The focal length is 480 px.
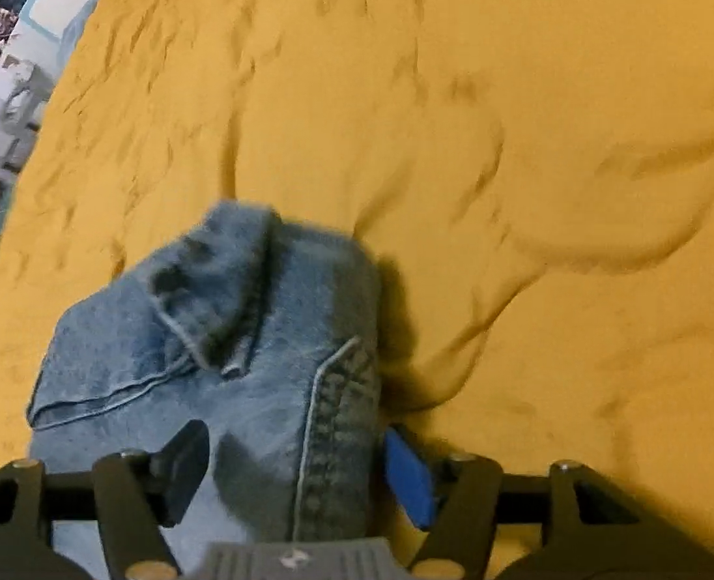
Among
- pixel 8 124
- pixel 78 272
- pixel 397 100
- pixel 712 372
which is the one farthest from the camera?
pixel 8 124

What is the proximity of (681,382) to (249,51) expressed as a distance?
48.3cm

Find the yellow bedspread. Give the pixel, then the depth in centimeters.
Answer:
(563, 139), 17.8 centimeters

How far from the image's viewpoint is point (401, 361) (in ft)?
0.624

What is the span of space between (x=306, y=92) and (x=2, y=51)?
2024 mm

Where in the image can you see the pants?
(237, 348)

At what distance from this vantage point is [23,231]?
34.33 inches

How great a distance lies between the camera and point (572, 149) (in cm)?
17.3

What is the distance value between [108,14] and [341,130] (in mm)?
1126

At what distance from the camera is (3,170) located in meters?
1.577

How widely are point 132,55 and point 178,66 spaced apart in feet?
1.281

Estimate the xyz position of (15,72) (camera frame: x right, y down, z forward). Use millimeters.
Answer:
(-1441, -986, 1580)

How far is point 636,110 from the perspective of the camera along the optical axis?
0.157m

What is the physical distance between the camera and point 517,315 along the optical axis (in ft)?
0.541

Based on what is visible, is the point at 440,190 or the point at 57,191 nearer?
the point at 440,190

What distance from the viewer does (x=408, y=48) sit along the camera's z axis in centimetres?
28.0

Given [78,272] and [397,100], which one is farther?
[78,272]

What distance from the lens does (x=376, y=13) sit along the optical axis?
0.330 meters

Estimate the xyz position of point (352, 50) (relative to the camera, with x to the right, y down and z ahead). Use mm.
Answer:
(0, -176, 330)
